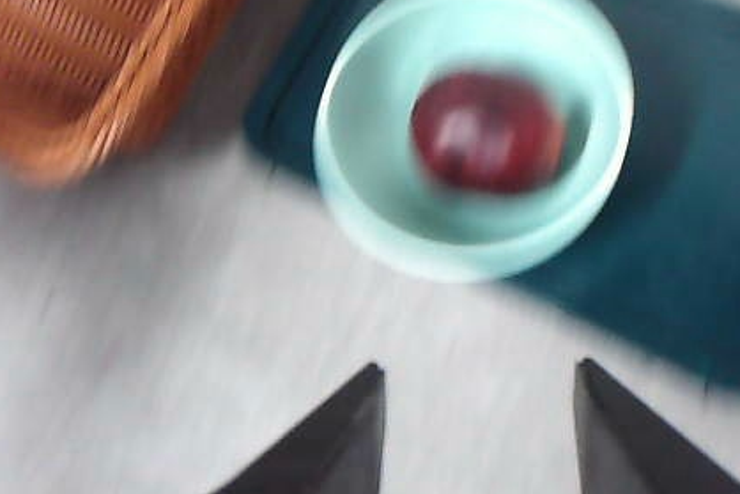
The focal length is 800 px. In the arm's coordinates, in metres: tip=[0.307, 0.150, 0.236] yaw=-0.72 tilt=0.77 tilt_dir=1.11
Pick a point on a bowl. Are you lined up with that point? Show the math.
Bowl: at (360, 172)
Going straight down, the gripper lands at: (603, 455)
Offset right in the picture ≈ -0.088 m
Offset up in the picture ≈ 0.106 m
Picture right, in the arm's axes = (cos(yaw), sin(yaw)) = (cos(-0.72), sin(-0.72)) = (0.752, -0.659)
Picture up, in the arm's axes = (-sin(yaw), cos(yaw)) = (0.659, 0.752)
Move = offset right * picture right + offset up * picture up = -0.088 * (0.752, -0.659) + 0.106 * (0.659, 0.752) = (0.004, 0.138) m
Goal = tip + move = (0.307, 0.150) + (0.004, 0.138) = (0.311, 0.288) m
Distance to move = sqrt(0.004^2 + 0.138^2) = 0.138 m
Lined up (within 0.02 m)? 0.138 >= 0.02, so no
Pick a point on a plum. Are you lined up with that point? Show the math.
Plum: at (487, 131)
Going straight down, the gripper lands at: (603, 455)
Offset right in the picture ≈ -0.031 m
Offset up in the picture ≈ 0.111 m
Picture right, in the arm's axes = (cos(yaw), sin(yaw)) = (cos(-0.72), sin(-0.72)) = (0.752, -0.659)
Picture up, in the arm's axes = (-sin(yaw), cos(yaw)) = (0.659, 0.752)
Move = offset right * picture right + offset up * picture up = -0.031 * (0.752, -0.659) + 0.111 * (0.659, 0.752) = (0.050, 0.104) m
Goal = tip + move = (0.307, 0.150) + (0.050, 0.104) = (0.357, 0.254) m
Distance to move = sqrt(0.050^2 + 0.104^2) = 0.115 m
Lined up (within 0.02 m)? 0.115 >= 0.02, so no
